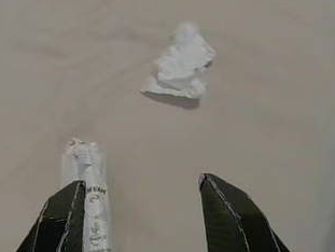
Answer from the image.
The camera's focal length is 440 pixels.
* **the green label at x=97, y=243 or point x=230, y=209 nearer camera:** Point x=230, y=209
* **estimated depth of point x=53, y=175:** 32 cm
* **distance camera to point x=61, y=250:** 8 cm
